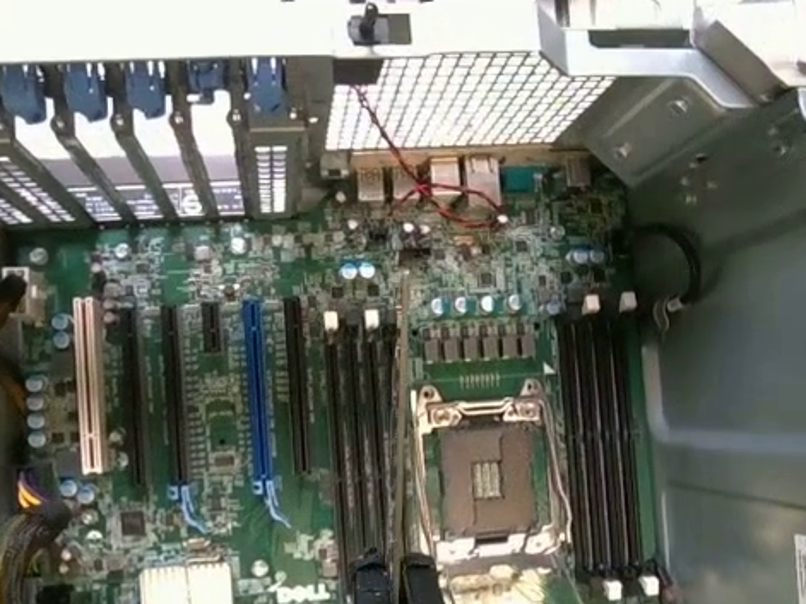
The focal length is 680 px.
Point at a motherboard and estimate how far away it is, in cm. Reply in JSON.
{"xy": [228, 375], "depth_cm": 34.4}
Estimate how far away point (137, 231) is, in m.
0.343
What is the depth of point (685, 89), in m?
0.237
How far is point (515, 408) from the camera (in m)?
0.353
